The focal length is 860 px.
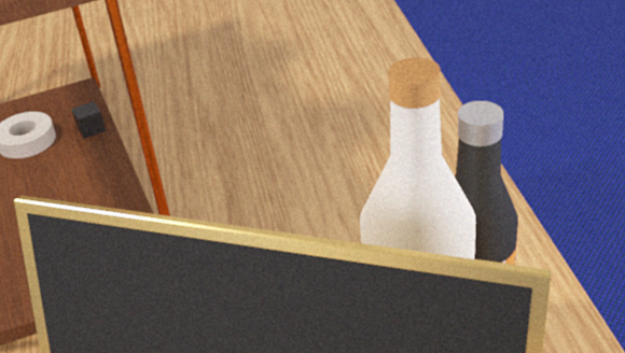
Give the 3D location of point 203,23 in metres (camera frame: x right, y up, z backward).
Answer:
(-0.159, 0.223, -1.244)

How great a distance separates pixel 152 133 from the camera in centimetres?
102.4

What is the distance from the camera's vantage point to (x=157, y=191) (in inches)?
29.15

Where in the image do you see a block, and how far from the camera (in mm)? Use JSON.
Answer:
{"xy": [88, 119], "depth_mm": 991}

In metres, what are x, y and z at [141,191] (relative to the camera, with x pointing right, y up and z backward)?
(-0.182, -0.016, -0.911)

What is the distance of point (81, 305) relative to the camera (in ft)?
1.954

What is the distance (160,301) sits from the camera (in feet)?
1.877

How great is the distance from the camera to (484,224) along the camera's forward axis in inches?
24.32

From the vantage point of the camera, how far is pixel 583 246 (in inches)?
84.20

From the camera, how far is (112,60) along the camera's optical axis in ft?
3.867

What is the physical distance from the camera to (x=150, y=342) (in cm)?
59.0

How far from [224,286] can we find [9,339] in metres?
0.320
